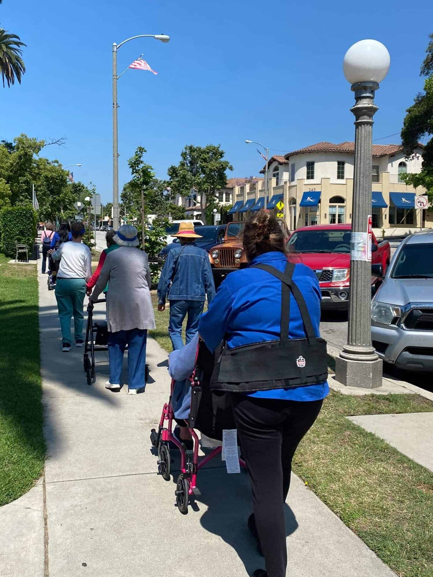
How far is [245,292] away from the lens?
257 cm

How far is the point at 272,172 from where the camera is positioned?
64.0 m

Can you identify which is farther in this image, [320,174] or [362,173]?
[320,174]

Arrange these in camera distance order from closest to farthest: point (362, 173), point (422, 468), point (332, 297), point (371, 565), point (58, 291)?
point (371, 565)
point (422, 468)
point (362, 173)
point (58, 291)
point (332, 297)

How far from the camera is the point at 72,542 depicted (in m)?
3.24

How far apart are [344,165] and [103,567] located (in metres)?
55.3

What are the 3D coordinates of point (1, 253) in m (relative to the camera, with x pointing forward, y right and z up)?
(29.33, -11.23, 1.84)

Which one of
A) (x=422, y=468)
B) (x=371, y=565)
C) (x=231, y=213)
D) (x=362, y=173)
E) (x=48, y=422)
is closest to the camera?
(x=371, y=565)

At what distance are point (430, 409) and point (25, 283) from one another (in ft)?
42.0

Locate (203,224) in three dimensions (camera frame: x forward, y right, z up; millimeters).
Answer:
(25449, -590, 2864)

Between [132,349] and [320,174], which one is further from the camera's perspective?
[320,174]

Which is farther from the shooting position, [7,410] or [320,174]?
[320,174]

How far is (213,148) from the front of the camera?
6847cm

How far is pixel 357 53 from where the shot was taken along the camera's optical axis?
6.08m

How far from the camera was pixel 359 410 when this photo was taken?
18.4 feet

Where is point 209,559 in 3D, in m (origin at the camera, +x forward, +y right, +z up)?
(3.12, -0.04, -1.44)

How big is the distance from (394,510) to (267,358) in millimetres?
1763

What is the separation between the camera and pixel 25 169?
40009 mm

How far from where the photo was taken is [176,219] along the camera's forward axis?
59087mm

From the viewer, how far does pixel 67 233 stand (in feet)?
48.2

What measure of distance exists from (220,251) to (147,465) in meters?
11.4

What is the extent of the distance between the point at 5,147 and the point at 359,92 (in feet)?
135

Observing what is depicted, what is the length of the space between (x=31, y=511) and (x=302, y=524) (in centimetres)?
166
